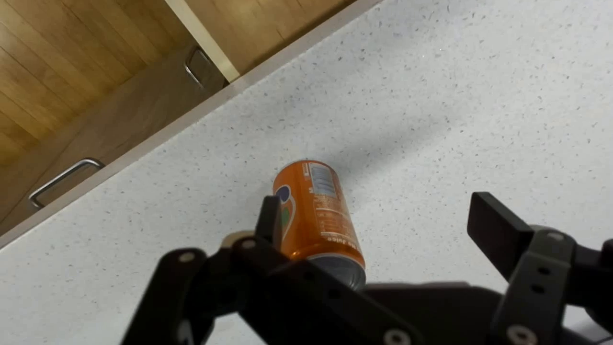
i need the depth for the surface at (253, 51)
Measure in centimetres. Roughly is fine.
about 38 cm

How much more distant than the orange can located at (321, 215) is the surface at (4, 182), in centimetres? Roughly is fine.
about 64 cm

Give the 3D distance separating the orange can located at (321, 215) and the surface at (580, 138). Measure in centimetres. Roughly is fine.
about 25 cm

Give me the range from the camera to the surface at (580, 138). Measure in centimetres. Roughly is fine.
about 31 cm

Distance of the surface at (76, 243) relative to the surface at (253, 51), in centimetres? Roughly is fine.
about 25 cm

